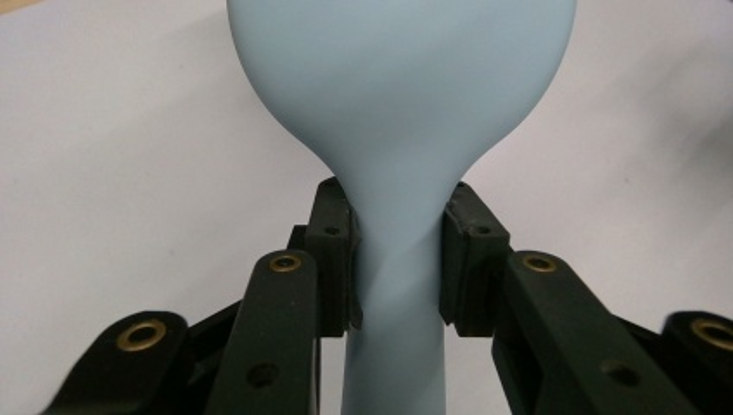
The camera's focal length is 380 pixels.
Question: is the spot at pixel (49,355) behind the spot at pixel (121,42) depth-wise
(yes/no)
Answer: No

Question: How far away from the viewer does the spot at pixel (215,246) sit?
Answer: Approx. 8.6 inches

Question: How far away does the spot at pixel (647,111) sit from the point where this was shot?
Answer: Approx. 12.0 inches

Question: Camera-to-spot at pixel (159,168) range?
Answer: Approx. 9.3 inches

Question: distance camera the spot at pixel (649,19)
Answer: Approx. 13.9 inches

